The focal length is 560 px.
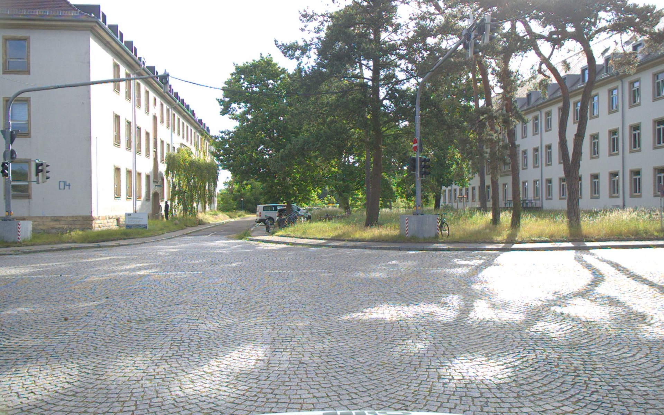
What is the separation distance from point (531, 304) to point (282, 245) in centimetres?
1583

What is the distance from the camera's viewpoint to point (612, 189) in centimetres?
4911

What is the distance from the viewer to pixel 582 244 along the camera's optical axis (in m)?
20.9

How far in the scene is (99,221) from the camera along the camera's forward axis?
1352 inches

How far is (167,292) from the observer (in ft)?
33.4

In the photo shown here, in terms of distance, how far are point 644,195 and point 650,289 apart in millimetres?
38719

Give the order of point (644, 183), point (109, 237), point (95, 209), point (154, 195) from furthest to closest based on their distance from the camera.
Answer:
point (154, 195), point (644, 183), point (95, 209), point (109, 237)

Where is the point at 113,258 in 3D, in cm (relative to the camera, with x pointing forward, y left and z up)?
(1756, 703, -164)

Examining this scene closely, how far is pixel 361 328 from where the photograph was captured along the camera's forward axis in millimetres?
7087

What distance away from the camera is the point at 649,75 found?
1722 inches

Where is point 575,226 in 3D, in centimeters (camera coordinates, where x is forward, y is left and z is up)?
(2338, -998, -90)

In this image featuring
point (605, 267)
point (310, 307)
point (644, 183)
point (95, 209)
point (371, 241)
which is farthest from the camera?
point (644, 183)

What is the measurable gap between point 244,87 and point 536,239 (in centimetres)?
2910

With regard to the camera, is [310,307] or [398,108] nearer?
[310,307]

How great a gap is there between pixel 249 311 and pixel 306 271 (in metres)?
5.14

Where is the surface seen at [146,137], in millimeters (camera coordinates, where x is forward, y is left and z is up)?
(47896, 16344, 5491)

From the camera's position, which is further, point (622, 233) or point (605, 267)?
point (622, 233)

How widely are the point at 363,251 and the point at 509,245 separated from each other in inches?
238

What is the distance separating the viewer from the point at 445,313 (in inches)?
322

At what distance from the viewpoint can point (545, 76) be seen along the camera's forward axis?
21818 millimetres

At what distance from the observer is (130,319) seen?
25.9 feet

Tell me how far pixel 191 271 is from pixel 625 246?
16.0 metres

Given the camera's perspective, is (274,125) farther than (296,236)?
Yes
